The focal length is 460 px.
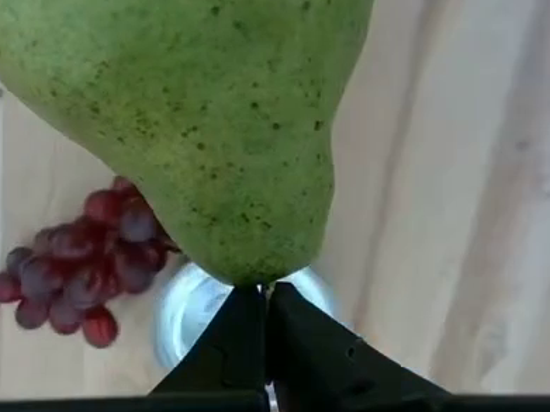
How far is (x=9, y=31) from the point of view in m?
0.065

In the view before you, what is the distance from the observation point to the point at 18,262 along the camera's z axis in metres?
0.206

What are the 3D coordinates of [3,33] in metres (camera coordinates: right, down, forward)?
(-0.041, -0.026, 0.065)

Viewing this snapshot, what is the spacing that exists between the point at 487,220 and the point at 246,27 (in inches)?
7.62

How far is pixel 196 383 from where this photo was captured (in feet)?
0.197

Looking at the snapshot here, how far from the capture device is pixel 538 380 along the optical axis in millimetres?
254

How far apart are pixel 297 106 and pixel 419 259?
0.172 m

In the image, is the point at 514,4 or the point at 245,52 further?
the point at 514,4

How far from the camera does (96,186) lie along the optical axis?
0.213 m

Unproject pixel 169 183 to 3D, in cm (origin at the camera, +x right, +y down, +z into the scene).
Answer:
(-1.9, -0.4, 8.1)

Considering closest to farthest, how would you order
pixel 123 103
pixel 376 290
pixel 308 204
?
pixel 123 103, pixel 308 204, pixel 376 290

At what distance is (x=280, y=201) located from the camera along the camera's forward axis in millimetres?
86

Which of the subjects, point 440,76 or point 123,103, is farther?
point 440,76

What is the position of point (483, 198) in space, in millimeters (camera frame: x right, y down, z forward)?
(97, -3, 226)

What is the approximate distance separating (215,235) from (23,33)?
0.046 meters

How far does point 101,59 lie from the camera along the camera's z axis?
0.066 meters

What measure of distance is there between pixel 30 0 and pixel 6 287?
19.0 cm

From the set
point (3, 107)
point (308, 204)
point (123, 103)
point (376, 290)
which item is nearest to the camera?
point (123, 103)

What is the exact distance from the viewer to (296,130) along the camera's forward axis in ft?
0.267

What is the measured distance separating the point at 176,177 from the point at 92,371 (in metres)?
0.204

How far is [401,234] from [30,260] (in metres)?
0.177

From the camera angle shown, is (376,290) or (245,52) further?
(376,290)

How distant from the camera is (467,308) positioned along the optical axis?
0.790ft
